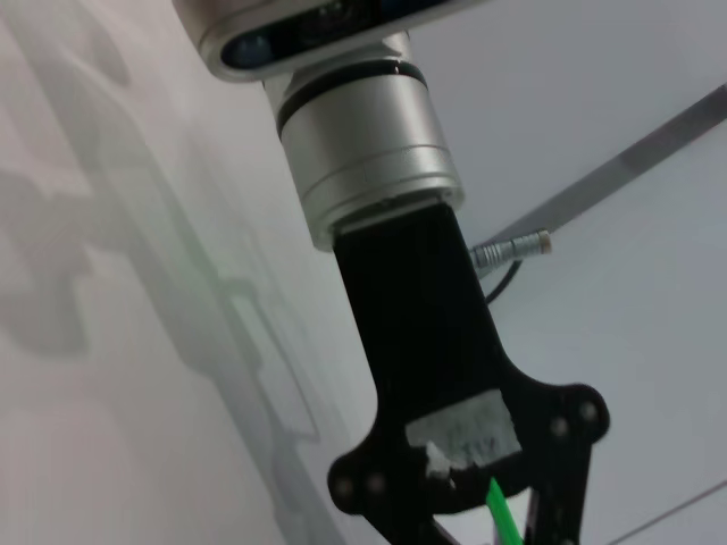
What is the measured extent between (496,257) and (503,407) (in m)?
0.054

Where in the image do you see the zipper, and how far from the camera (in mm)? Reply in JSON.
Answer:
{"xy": [499, 504], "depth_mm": 218}

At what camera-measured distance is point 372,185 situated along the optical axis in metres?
0.231

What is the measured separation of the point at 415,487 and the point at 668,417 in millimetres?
598

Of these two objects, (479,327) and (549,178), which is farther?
(549,178)

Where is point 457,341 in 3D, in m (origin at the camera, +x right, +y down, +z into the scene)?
(0.029, 0.022, 0.229)

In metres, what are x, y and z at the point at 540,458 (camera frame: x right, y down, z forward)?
(0.053, 0.058, 0.219)

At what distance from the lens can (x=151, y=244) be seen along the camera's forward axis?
25.8 cm

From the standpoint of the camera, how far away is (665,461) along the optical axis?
72.5 cm

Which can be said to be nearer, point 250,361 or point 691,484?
point 250,361

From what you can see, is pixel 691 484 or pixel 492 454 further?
pixel 691 484

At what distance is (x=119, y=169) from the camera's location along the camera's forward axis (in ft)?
0.881

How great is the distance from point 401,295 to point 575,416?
0.222 feet

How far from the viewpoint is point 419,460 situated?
22.4 cm

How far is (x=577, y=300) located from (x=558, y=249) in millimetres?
65

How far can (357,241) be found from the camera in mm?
239

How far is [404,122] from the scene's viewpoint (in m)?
0.236

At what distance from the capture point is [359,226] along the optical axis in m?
0.239
